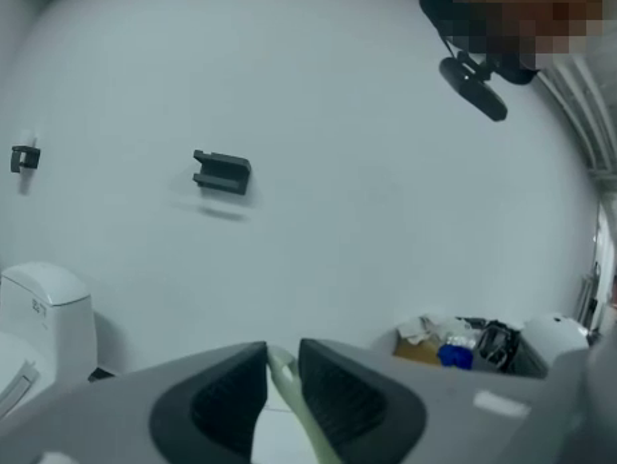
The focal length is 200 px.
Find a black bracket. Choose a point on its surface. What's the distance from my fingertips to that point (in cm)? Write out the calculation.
Where the fingertips would meet: pixel (293, 335), depth ≈ 11.0 cm
Black bracket: pixel (222, 171), depth ≈ 63.2 cm
Ahead = object depth − fingertip depth = 63.2 − 11.0 = 52.2 cm
Right of the fingertips ≈ -19.8 cm
Down from the fingertips ≈ -28.8 cm
Straight-line distance = √(ahead² + right² + down²) = √(52.2² + (-19.8)² + (-28.8)²) = 62.8 cm
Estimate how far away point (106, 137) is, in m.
0.615
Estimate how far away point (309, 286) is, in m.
0.694
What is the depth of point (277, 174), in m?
0.651
